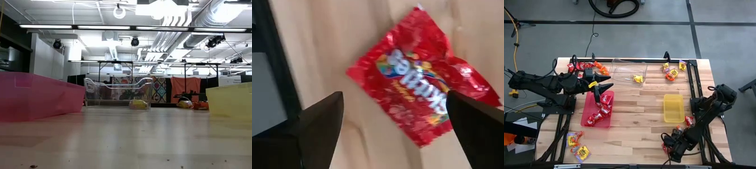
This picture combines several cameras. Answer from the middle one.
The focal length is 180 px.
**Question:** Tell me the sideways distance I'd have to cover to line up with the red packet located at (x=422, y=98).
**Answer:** 2.0cm right

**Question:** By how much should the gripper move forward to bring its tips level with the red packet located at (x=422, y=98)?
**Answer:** 1.9cm

